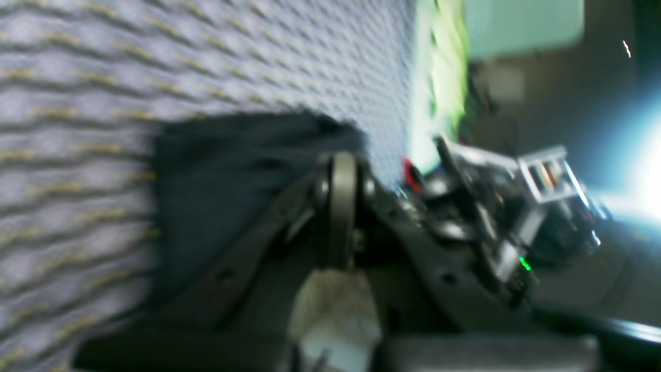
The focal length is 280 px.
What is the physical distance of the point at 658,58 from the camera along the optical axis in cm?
275.1

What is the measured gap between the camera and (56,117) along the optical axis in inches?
5.58

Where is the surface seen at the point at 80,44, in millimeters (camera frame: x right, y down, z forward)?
(-137, -78, 147)

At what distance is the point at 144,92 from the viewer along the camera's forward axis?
177 mm

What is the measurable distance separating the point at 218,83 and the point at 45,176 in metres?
0.12

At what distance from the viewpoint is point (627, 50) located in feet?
9.44

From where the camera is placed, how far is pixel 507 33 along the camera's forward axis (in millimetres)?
1067

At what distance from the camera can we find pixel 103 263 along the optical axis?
164 millimetres

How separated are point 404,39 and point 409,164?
0.27 metres

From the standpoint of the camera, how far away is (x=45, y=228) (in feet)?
0.46

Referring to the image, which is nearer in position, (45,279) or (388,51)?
(45,279)

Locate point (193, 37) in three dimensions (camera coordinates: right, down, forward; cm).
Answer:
(-10.3, -10.9, 20.0)

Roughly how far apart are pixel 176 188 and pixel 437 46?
83.0 centimetres

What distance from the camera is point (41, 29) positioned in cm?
13.4

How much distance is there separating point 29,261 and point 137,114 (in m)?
0.10

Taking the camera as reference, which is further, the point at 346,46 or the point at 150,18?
the point at 346,46

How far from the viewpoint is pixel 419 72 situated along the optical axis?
0.68 m

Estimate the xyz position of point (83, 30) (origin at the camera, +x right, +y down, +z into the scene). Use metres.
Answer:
(-0.136, -0.085, 0.148)

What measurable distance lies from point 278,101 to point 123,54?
0.14 metres

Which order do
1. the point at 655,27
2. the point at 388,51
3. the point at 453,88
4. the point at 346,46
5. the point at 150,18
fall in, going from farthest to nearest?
the point at 655,27 > the point at 453,88 > the point at 388,51 > the point at 346,46 > the point at 150,18

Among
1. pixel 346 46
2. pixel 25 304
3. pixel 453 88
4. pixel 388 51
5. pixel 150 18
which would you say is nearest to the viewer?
pixel 25 304

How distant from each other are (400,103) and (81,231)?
21.86 inches

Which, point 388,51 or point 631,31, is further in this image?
point 631,31
